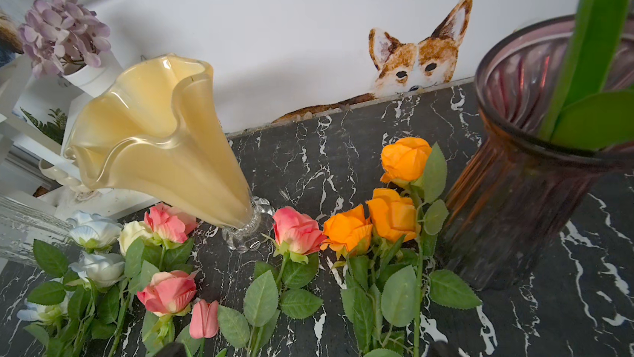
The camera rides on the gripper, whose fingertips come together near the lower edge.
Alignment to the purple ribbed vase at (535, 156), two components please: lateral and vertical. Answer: 10.9 centimeters right, then 5.5 centimeters up.
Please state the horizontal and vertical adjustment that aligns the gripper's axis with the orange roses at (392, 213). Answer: 9.8 centimeters right, then 4.9 centimeters down.
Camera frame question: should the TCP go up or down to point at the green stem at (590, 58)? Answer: Up.
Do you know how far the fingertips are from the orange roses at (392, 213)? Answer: 23.2 centimeters.
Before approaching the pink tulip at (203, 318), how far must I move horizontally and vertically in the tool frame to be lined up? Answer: 13.7 centimeters left, then 17.9 centimeters down.
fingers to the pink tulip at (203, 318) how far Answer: 28.5 centimeters.
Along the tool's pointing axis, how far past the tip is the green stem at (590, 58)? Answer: 5.5 centimeters.
